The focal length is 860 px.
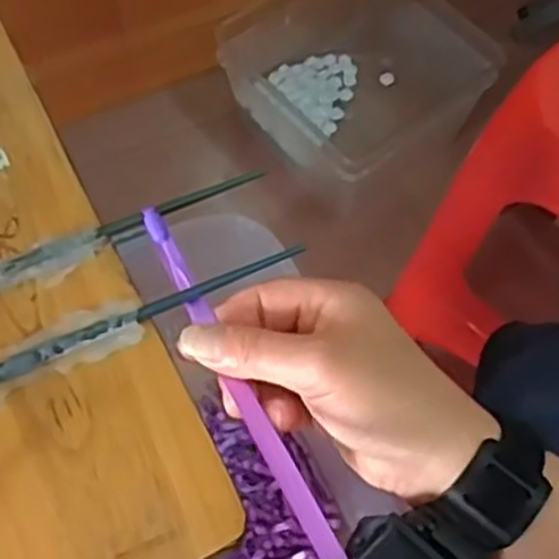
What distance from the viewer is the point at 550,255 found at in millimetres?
1262

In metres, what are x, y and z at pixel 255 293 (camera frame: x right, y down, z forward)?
(-0.011, 0.007, 0.393)

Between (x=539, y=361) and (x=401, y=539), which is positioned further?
(x=539, y=361)

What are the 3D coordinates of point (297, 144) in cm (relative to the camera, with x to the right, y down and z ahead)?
(2.6, -18.9, 126.0)

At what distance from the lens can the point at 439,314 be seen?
1.052 meters

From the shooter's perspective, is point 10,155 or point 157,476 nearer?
point 157,476

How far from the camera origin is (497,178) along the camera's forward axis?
861 millimetres

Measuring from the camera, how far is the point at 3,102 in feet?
1.526

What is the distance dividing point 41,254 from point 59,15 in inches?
32.12

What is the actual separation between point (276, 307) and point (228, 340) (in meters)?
0.030

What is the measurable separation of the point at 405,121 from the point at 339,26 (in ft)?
0.700

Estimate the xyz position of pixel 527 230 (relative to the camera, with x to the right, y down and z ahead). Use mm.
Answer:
(360, -68, 1269)

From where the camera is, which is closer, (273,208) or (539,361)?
(539,361)

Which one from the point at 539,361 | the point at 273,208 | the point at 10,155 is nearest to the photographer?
the point at 10,155

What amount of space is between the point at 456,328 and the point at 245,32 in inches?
20.69

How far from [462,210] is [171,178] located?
1.828 ft

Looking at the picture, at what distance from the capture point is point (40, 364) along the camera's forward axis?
0.381 meters

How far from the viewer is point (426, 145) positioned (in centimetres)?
128.7

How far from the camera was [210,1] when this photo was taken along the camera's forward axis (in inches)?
52.94

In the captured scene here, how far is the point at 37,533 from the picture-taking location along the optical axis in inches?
13.57

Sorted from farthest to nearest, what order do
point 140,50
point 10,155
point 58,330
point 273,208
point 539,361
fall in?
1. point 273,208
2. point 140,50
3. point 539,361
4. point 10,155
5. point 58,330

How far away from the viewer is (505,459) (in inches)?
13.74

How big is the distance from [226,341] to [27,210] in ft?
0.423
